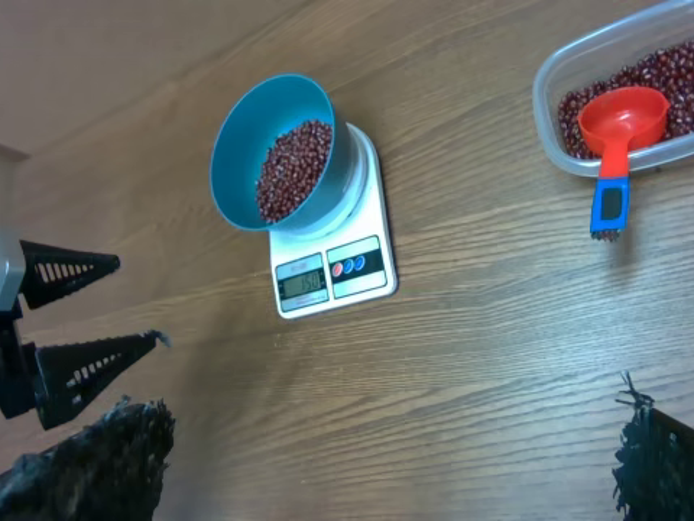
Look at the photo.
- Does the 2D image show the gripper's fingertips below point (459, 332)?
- yes
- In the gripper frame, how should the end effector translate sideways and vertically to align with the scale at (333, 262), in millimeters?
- 77 mm to the left and 146 mm down
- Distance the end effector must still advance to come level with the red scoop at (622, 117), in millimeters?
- about 337 mm
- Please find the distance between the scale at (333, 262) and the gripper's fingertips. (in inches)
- about 16.8 in
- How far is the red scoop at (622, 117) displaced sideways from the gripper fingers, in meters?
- 0.185 m to the right
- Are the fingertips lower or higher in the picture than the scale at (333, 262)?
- lower
